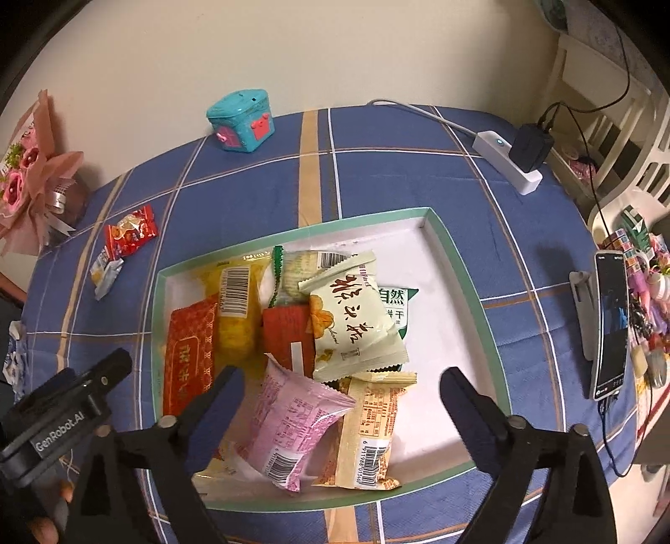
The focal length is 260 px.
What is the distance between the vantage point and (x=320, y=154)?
30.9 centimetres

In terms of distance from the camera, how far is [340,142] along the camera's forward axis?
320 millimetres

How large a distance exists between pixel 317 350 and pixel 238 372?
85 mm

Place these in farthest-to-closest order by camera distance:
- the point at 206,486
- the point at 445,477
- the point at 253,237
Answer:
the point at 253,237 → the point at 206,486 → the point at 445,477

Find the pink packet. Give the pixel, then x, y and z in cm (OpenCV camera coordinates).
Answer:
(293,423), at (-2.8, 8.0, 14.5)

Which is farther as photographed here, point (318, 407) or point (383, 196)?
point (383, 196)

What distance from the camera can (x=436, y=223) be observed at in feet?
0.746

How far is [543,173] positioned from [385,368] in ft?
1.395

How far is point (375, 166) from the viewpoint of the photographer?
11.60 inches

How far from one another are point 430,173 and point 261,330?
0.273 m

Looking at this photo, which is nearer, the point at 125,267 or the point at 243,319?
the point at 243,319

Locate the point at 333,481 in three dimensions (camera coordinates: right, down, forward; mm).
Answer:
(-4, 129, 144)

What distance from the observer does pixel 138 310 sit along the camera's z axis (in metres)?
0.240

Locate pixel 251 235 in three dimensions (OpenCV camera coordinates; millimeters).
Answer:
(-96, -65, 265)

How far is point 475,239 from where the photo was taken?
24.8cm

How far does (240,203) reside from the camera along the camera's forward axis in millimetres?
285

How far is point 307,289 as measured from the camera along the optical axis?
19.9 cm

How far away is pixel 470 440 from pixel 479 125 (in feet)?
1.650

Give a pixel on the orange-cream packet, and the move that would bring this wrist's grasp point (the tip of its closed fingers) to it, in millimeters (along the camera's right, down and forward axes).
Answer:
(373,435), offset (21, 54, 17)
